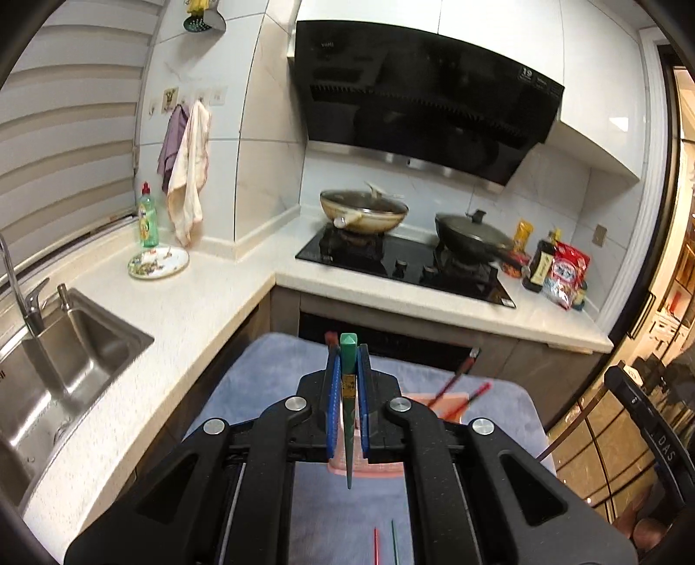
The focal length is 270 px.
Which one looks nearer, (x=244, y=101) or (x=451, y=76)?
(x=244, y=101)

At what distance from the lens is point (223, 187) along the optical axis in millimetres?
672

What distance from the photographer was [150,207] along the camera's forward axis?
2.298 feet

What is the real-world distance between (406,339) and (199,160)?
2.696 feet

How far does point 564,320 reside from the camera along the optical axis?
78.2 centimetres

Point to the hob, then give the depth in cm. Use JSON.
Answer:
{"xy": [404, 265], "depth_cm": 84.5}

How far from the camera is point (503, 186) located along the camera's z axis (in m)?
0.99

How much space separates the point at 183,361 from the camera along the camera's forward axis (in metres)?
0.40

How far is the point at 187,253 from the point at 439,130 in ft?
3.31

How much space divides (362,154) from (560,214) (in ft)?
3.47

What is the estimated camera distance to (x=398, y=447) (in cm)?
6.3

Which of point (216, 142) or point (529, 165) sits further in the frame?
point (529, 165)

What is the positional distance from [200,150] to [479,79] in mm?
872

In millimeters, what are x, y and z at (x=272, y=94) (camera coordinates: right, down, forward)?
(-240, -589, 668)

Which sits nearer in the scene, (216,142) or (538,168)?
(216,142)

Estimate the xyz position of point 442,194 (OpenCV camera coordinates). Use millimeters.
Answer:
(432, -402, 1130)

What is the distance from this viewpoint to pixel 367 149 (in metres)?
1.04

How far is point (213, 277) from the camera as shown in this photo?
662 mm
